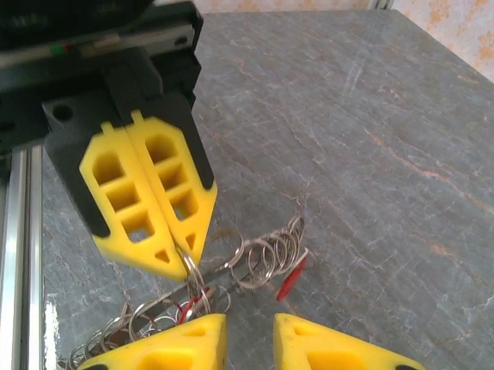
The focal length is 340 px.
[request] am i left of the red key at (290, 279)
Return a boolean.
[reply] true
[request] How much approach distance remains between the fingertips and the red key at (290, 279)? Report lengths in cm. Number only.
[reply] 16.3
